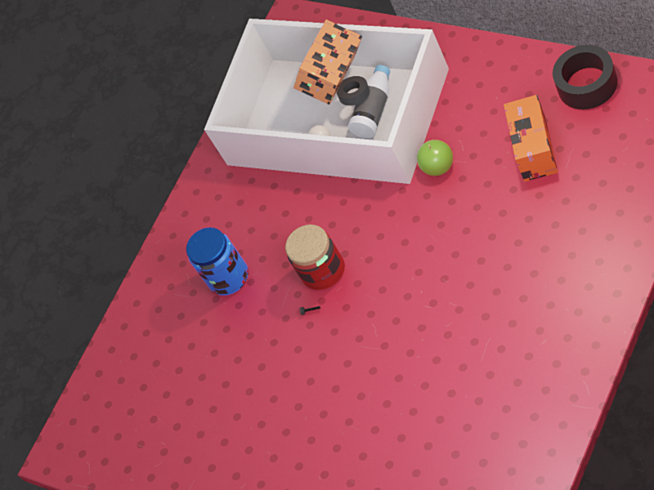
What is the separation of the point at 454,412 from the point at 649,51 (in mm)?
1159

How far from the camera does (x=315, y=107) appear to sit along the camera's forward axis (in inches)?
126.71

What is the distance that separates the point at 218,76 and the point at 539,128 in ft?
4.897

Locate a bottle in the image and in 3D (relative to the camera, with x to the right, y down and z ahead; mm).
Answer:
[371,105], at (83, -259, 3116)

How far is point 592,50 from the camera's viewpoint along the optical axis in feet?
9.921

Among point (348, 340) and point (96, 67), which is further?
point (96, 67)

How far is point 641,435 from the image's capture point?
3.391 meters

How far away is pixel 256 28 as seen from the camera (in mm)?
3233

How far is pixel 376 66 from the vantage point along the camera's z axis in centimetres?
317.4

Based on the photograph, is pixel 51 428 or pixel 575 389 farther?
pixel 51 428

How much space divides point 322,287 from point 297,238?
0.343 ft

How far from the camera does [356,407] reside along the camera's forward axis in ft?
9.349

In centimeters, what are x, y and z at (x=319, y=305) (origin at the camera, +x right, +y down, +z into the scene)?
(-1.4, 10.8, 297.0)

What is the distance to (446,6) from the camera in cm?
377.5

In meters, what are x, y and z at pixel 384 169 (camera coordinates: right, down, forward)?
(0.104, -0.137, 3.040)

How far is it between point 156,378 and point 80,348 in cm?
98.3

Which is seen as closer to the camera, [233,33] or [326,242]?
[326,242]

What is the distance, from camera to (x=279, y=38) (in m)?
3.240
